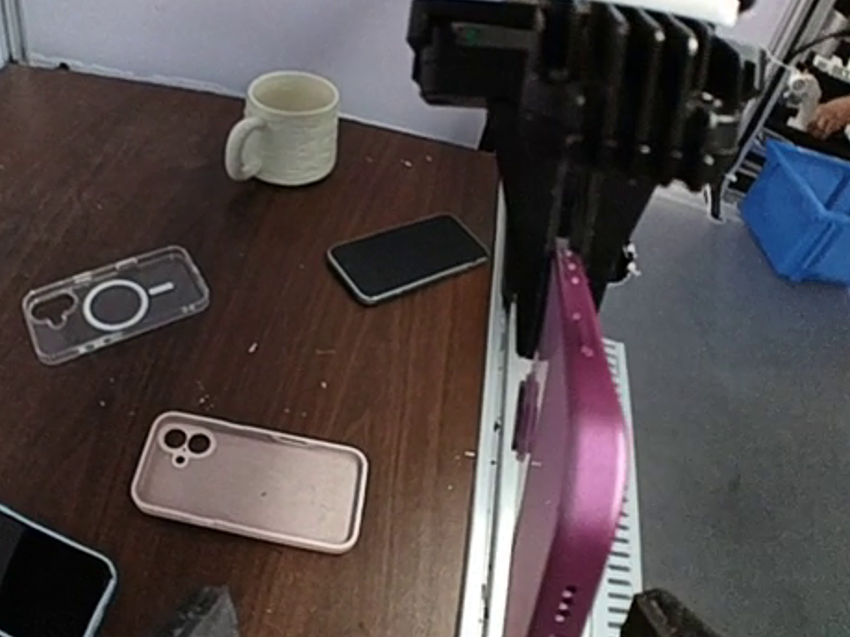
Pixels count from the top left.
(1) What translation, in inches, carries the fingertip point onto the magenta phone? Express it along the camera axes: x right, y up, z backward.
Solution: (0.7, 1.3, 0.7)
